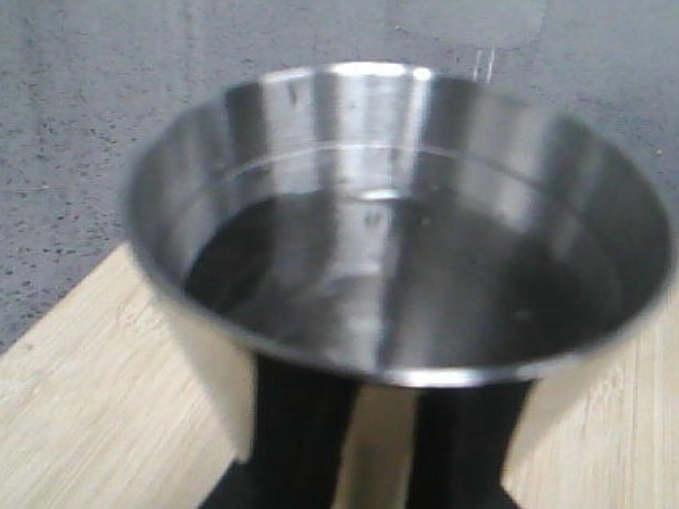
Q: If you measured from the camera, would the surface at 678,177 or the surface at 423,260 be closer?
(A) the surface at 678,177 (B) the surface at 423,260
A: B
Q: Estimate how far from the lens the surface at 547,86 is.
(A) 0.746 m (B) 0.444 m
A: B
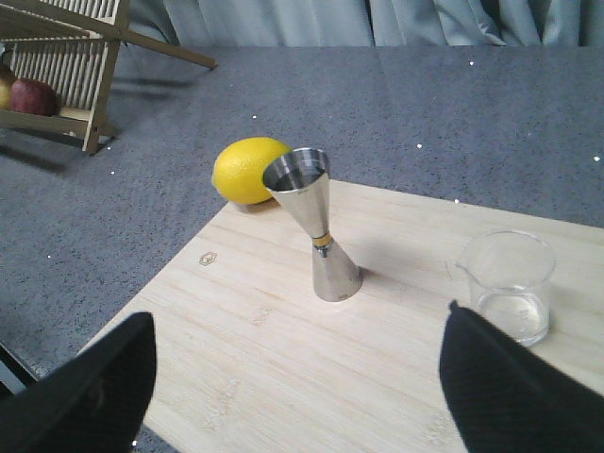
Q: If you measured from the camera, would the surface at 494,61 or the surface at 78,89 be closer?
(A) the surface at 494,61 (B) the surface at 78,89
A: A
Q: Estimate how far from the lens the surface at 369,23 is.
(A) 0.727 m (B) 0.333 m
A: A
